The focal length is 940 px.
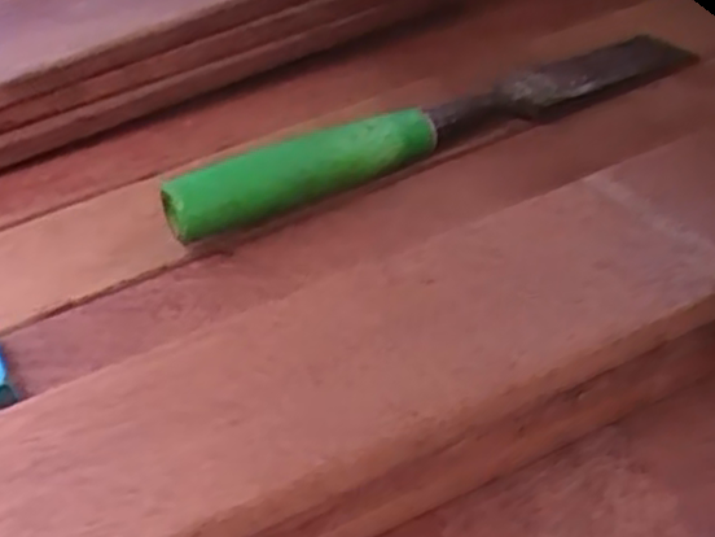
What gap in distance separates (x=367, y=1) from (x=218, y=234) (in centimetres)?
17.3

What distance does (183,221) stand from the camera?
336 millimetres

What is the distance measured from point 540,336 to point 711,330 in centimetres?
5.3

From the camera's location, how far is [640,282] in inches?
10.15

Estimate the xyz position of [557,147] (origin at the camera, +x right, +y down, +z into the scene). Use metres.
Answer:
(0.084, -0.051, 0.398)

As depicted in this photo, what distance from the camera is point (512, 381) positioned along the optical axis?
0.235 m

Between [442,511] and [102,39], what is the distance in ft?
0.898

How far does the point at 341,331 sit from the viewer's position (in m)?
0.257

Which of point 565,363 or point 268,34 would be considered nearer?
point 565,363

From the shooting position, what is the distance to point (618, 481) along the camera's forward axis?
251 mm

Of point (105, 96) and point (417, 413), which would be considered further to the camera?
point (105, 96)

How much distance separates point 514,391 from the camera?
0.235m

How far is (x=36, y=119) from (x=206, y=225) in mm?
123

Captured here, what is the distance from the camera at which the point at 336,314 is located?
10.36 inches

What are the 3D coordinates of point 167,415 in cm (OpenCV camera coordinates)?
(-4.8, 3.7, 23.6)

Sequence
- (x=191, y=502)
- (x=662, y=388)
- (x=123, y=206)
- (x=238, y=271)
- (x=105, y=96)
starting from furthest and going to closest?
1. (x=105, y=96)
2. (x=123, y=206)
3. (x=238, y=271)
4. (x=662, y=388)
5. (x=191, y=502)

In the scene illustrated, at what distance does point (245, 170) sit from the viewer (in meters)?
0.348

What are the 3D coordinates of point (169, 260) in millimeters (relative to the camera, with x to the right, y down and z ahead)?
(-70, -3, 346)

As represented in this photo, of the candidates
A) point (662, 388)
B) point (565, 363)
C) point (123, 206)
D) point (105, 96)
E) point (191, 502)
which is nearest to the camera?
point (191, 502)

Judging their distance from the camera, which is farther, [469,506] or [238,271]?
[238,271]

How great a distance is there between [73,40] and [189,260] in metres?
0.142

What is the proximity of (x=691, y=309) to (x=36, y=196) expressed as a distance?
26.7cm

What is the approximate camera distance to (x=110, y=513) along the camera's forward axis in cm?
21.6
